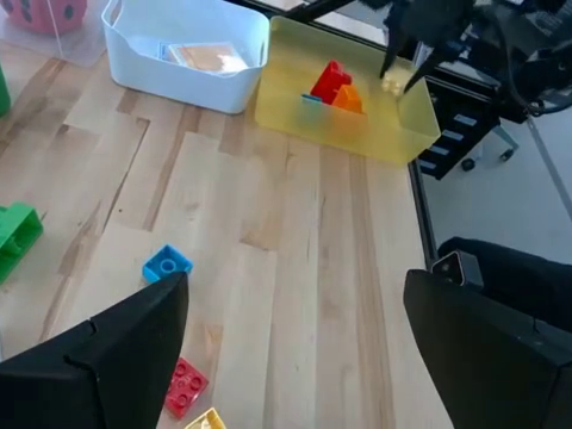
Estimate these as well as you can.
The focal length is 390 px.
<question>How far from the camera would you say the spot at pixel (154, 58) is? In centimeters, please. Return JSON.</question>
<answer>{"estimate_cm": 45.2}</answer>
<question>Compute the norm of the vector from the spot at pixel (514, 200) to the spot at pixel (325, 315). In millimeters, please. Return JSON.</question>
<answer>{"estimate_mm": 2138}</answer>
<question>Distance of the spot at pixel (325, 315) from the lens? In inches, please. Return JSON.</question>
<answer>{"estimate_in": 15.4}</answer>
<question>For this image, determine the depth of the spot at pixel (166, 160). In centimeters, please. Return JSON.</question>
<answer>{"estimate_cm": 43.8}</answer>
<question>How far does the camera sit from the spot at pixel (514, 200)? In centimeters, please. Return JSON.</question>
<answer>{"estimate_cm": 215.2}</answer>
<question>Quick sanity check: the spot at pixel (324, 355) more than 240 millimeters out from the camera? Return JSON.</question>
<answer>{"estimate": true}</answer>
